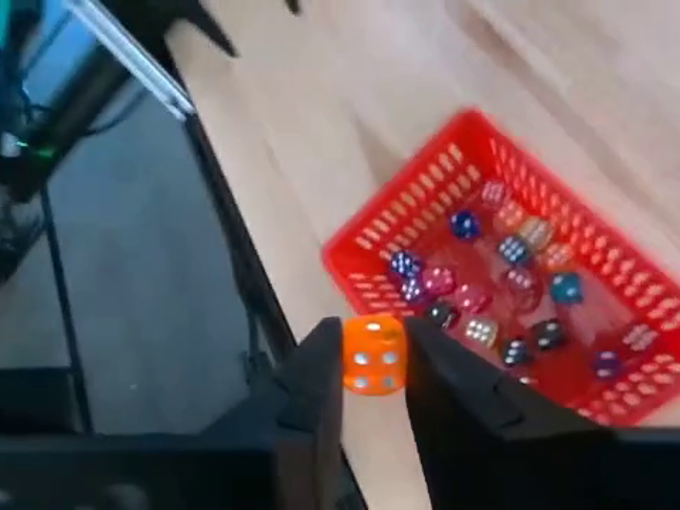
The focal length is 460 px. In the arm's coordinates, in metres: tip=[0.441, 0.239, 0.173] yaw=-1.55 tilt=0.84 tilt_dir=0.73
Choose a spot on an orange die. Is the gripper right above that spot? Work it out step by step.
Orange die: at (374, 353)
Spot straight below the gripper: (377, 333)
Error right in the image: about 0.006 m
Error up in the image: about -0.005 m
Image right, in the arm's axes = (cos(yaw), sin(yaw)) = (cos(-1.55), sin(-1.55)) = (0.021, -1.000)
Image up, in the arm's axes = (-sin(yaw), cos(yaw)) = (1.000, 0.021)
Move = error right * image right + error up * image up = 0.006 * (0.021, -1.000) + (-0.005) * (1.000, 0.021) = (-0.005, -0.006) m
Goal = tip + move = (0.441, 0.239) + (-0.005, -0.006) = (0.436, 0.233) m
Distance to move = sqrt((-0.005)^2 + (-0.006)^2) = 0.008 m
Lined up (within 0.02 m)? 0.008 < 0.02, so yes
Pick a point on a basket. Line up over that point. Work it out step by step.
Basket: at (536, 284)
Spot straight below the gripper: (377, 333)
Error right in the image: about 0.003 m
Error up in the image: about 0.036 m
Image right, in the arm's axes = (cos(yaw), sin(yaw)) = (cos(-1.55), sin(-1.55)) = (0.021, -1.000)
Image up, in the arm's axes = (-sin(yaw), cos(yaw)) = (1.000, 0.021)
Move = error right * image right + error up * image up = 0.003 * (0.021, -1.000) + 0.036 * (1.000, 0.021) = (0.036, -0.002) m
Goal = tip + move = (0.441, 0.239) + (0.036, -0.002) = (0.477, 0.237) m
Distance to move = sqrt(0.036^2 + (-0.002)^2) = 0.036 m
Lined up to begin with (within 0.02 m)? 0.036 >= 0.02, so no
